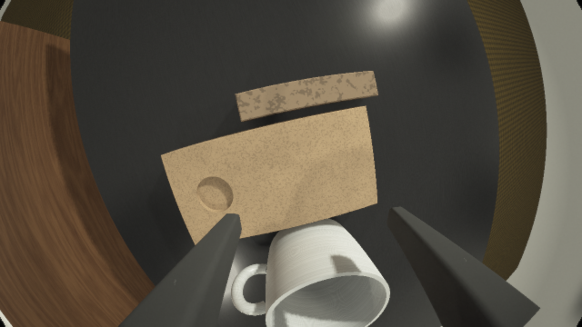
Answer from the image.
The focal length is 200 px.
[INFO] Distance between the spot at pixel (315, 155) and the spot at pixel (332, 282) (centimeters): 14.3 centimeters
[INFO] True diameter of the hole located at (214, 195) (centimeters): 2.9 centimeters
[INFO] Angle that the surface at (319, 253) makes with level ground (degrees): 89°
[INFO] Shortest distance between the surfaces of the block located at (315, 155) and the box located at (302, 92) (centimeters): 0.7 centimeters
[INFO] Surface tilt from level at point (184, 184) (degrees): 0°
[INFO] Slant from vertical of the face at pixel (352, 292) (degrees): 2°
